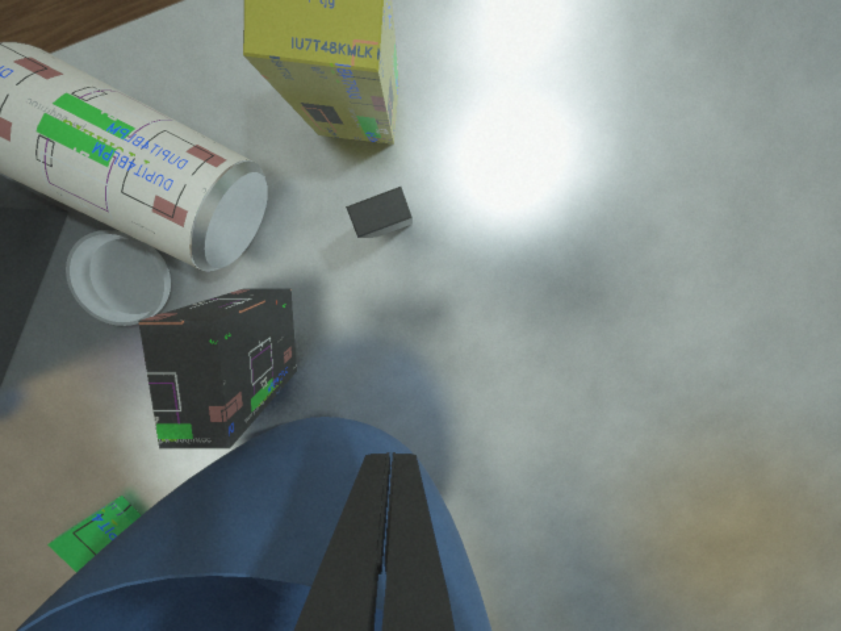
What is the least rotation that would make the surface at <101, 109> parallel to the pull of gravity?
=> 47°
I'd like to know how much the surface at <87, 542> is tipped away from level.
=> 0°
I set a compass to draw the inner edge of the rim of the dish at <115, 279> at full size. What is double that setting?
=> 5.5cm
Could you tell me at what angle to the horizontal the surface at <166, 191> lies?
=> 6°
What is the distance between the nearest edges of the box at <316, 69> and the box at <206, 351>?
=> 9.8cm
